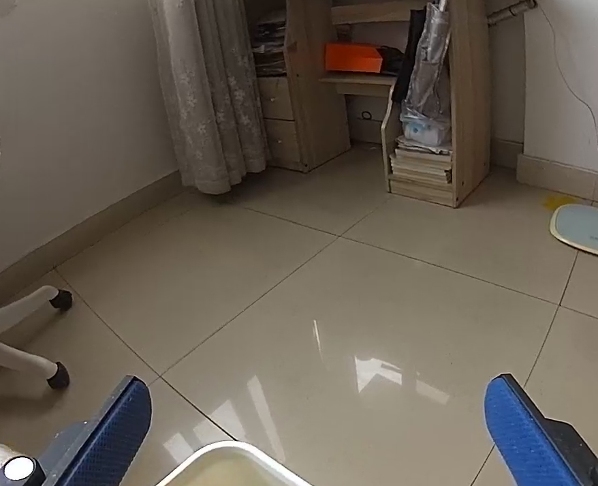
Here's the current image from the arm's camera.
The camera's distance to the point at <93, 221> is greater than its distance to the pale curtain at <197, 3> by 24 cm.
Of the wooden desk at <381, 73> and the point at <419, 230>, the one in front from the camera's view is the point at <419, 230>.
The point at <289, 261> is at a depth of 106 cm.
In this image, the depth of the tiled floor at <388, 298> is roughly 88 cm.
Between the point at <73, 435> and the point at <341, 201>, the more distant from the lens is the point at <341, 201>.
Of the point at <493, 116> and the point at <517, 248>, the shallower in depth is the point at <517, 248>.
